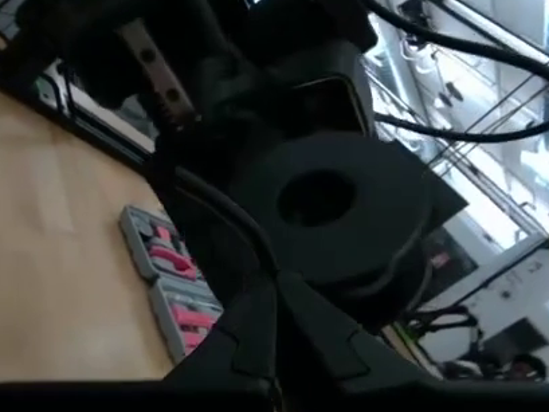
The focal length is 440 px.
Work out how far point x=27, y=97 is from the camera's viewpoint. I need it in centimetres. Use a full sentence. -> The z-distance from the camera to point x=27, y=97 is 57.7 cm.
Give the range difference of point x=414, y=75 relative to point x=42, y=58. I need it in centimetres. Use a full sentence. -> From the viewpoint, point x=414, y=75 is farther than point x=42, y=58 by approximately 447.6 cm.
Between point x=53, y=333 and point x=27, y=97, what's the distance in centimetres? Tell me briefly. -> Straight-line distance, point x=53, y=333 to point x=27, y=97: 37.3 cm.
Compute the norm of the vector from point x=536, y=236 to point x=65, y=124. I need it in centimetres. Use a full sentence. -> The distance from point x=536, y=236 to point x=65, y=124 is 462.2 cm.
